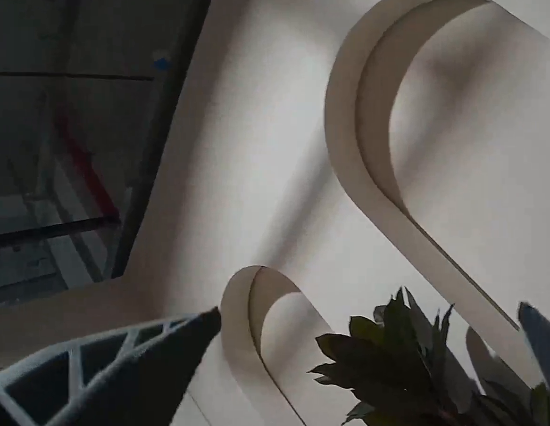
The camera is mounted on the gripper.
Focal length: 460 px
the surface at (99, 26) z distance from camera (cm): 338.9
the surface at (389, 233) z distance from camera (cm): 154.2
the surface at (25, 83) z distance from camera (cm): 346.6
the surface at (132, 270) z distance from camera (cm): 310.6
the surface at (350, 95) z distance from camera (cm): 172.1
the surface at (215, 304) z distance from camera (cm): 241.0
